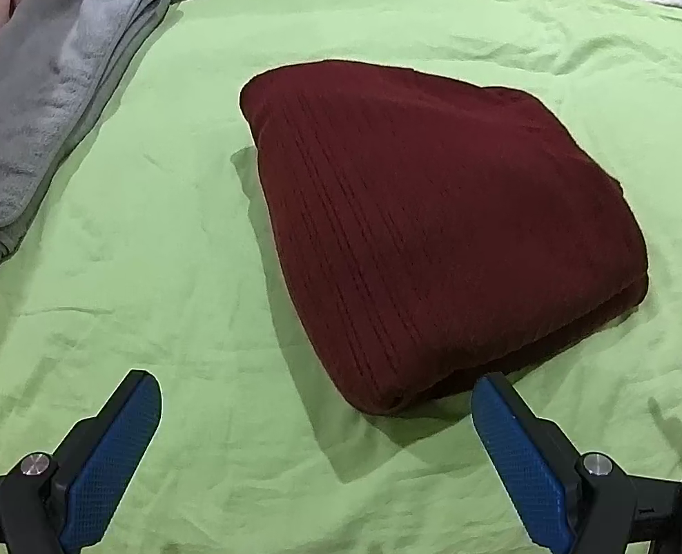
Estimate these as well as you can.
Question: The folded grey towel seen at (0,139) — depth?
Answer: As far as I can tell, the folded grey towel seen at (0,139) is 32.4 centimeters from the camera.

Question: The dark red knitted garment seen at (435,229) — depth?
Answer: As far as I can tell, the dark red knitted garment seen at (435,229) is 21.3 centimeters from the camera.

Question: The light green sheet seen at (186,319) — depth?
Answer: As far as I can tell, the light green sheet seen at (186,319) is 26.3 centimeters from the camera.

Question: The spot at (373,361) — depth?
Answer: As far as I can tell, the spot at (373,361) is 18.1 centimeters from the camera.

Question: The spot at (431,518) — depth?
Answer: As far as I can tell, the spot at (431,518) is 19.2 centimeters from the camera.

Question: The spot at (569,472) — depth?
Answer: As far as I can tell, the spot at (569,472) is 7.2 centimeters from the camera.

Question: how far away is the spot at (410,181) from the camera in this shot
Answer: The range from the camera to the spot at (410,181) is 23.0 centimeters.

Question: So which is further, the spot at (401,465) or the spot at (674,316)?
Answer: In terms of distance to the camera, between the spot at (401,465) and the spot at (674,316) the larger belongs to the spot at (674,316).

